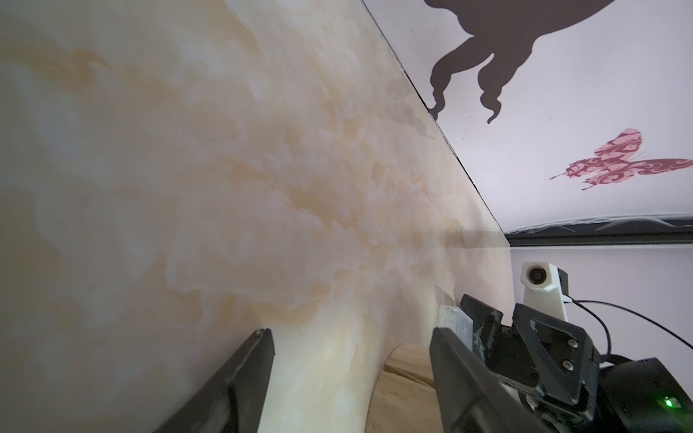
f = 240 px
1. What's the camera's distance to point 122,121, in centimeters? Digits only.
7.1
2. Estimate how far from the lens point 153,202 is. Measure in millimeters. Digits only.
75
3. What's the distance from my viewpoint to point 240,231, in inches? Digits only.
3.8
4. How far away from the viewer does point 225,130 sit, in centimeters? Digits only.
9.5
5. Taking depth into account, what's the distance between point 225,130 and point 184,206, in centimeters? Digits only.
3.2
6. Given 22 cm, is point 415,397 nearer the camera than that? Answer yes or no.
yes
